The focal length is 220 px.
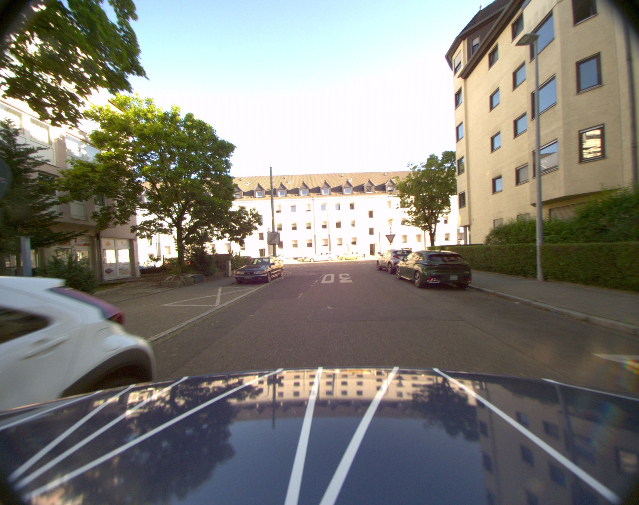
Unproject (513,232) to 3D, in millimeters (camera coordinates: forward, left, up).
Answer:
(10827, -9306, 1066)

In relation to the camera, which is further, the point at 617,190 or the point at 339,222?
the point at 339,222

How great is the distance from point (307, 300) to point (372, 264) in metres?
16.3

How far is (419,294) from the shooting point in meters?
8.08

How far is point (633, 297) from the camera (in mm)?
5601

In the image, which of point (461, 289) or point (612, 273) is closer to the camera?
point (612, 273)

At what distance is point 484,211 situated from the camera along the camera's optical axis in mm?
15783

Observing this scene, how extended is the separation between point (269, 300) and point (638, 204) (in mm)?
11112

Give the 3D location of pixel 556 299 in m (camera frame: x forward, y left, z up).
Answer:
(6.29, -6.60, -1.24)

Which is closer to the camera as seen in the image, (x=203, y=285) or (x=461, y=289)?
(x=461, y=289)

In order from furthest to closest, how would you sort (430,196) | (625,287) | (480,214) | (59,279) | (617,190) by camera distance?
(430,196)
(480,214)
(617,190)
(59,279)
(625,287)

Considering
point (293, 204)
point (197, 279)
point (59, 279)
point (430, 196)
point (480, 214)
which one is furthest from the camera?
point (293, 204)

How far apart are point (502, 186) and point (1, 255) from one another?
2636 centimetres

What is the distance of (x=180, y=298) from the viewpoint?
8.85 m

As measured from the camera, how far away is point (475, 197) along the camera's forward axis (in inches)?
658

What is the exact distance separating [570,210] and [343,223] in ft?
98.6

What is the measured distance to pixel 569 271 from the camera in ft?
23.2

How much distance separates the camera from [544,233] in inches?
360

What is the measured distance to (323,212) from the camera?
3929 centimetres

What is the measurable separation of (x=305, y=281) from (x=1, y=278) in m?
14.4

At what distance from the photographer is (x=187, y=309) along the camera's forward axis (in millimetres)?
7278

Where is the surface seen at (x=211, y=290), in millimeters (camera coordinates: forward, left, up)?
(10499, 5110, -1662)

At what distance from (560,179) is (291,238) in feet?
108
